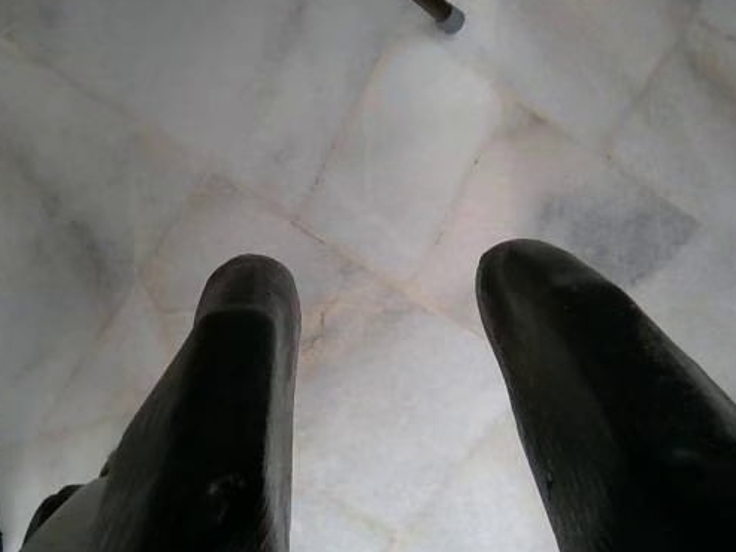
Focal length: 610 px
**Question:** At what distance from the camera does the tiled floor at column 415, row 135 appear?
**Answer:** About 68.6 centimeters.

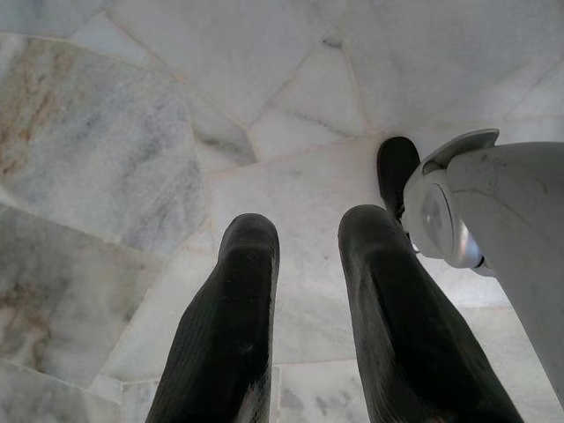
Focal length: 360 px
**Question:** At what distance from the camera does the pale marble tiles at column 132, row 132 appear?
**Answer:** About 65.0 centimeters.

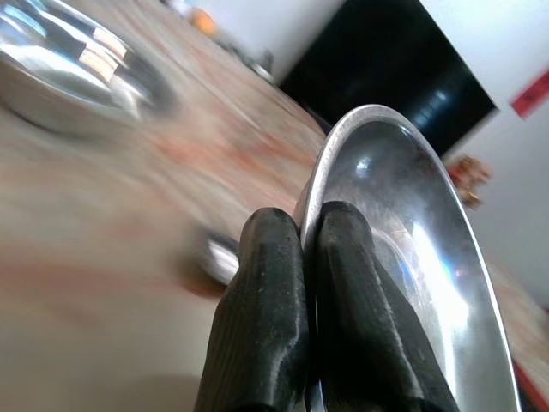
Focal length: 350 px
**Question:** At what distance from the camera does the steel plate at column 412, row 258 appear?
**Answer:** About 20.2 centimeters.

